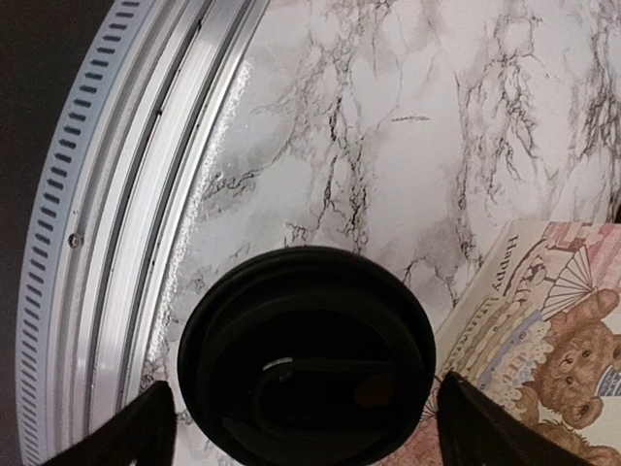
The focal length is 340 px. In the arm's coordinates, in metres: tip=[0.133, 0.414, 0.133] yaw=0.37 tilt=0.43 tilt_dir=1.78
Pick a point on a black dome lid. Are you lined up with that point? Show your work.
Black dome lid: at (307, 364)
Going straight down, the gripper lands at: (306, 400)
Offset right in the picture ≈ -0.001 m
Offset up in the picture ≈ 0.015 m
Picture right, in the arm's axes = (cos(yaw), sin(yaw)) = (cos(0.37), sin(0.37)) = (0.932, 0.362)
Picture up, in the arm's axes = (-sin(yaw), cos(yaw)) = (-0.362, 0.932)
Move = offset right × picture right + offset up × picture up = -0.001 × (0.932, 0.362) + 0.015 × (-0.362, 0.932) = (-0.006, 0.014) m
Goal = tip + move = (0.133, 0.414) + (-0.006, 0.014) = (0.127, 0.428) m
Distance to move = √((-0.006)² + 0.014²) = 0.015 m
Lined up (within 0.02 m)? 0.015 < 0.02, so yes
